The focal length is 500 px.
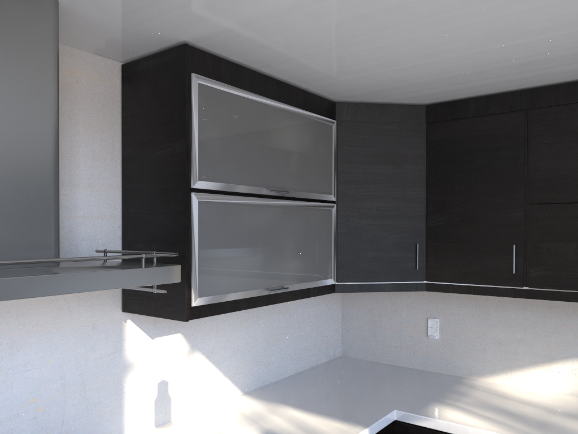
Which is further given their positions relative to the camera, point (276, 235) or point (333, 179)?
point (333, 179)

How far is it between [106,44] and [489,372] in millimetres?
2312

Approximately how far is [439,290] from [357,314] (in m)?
0.74

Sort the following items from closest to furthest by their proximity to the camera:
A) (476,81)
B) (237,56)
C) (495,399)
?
(237,56) → (476,81) → (495,399)

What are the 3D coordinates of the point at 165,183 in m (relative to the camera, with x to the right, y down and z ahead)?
(-0.42, -0.14, 1.69)

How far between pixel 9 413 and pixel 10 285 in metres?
0.72

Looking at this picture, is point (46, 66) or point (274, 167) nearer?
point (46, 66)

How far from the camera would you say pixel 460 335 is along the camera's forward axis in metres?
2.66

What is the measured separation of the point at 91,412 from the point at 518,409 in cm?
174

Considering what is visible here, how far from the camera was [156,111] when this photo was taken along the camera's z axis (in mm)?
1727

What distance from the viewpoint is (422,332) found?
2786mm

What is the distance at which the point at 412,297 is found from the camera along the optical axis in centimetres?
282

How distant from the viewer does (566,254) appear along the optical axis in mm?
2072

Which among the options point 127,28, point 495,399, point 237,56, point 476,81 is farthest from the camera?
point 495,399

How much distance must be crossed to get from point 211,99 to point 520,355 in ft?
6.35

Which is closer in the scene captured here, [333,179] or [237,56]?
[237,56]

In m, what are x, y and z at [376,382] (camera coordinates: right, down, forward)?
(0.45, 0.80, 2.55)

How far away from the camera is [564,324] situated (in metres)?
2.37

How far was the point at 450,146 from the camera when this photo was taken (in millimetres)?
2371

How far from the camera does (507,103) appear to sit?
222 centimetres

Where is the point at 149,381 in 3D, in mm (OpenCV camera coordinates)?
(-542, 606, 1941)

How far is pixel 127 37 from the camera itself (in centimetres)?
161

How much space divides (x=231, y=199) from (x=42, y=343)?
0.78m
